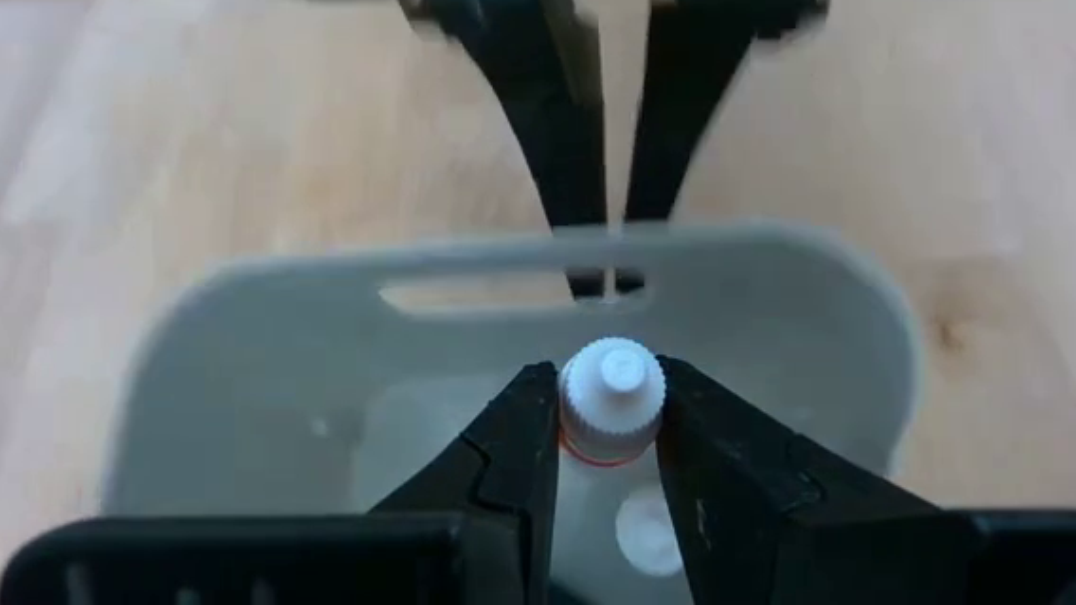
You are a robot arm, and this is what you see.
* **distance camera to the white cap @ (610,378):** 3 inches
